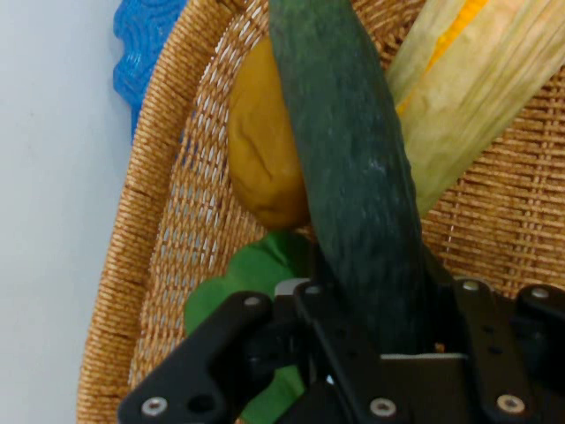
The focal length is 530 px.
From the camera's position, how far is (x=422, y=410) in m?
0.100

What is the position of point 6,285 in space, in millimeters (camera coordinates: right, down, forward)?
(-197, 53, 385)

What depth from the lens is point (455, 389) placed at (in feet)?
0.348

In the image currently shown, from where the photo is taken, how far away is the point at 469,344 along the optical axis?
0.372ft

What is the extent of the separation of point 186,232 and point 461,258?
0.430 feet

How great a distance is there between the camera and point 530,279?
8.85 inches

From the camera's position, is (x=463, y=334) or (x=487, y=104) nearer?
(x=463, y=334)

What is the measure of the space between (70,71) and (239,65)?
23.8cm

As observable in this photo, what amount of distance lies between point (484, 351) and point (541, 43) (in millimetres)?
117

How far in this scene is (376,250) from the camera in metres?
0.152

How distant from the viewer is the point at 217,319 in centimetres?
13.4

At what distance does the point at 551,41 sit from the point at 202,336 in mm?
147

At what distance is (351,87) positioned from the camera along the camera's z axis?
161 millimetres

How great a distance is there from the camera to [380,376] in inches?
4.00

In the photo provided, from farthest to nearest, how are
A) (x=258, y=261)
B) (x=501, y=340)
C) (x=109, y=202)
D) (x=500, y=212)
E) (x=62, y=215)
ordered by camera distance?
1. (x=109, y=202)
2. (x=62, y=215)
3. (x=500, y=212)
4. (x=258, y=261)
5. (x=501, y=340)

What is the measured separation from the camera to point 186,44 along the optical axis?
0.247 meters

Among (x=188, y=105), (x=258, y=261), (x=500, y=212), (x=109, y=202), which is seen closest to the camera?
(x=258, y=261)

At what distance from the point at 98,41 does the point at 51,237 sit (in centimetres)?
17.7

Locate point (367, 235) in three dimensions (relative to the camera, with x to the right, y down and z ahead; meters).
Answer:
(0.024, 0.007, 0.153)

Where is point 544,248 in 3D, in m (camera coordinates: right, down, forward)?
(0.109, 0.016, 0.224)

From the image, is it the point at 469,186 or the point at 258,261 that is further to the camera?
the point at 469,186

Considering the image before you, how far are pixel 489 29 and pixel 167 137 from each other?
0.476 ft

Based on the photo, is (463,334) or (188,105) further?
(188,105)
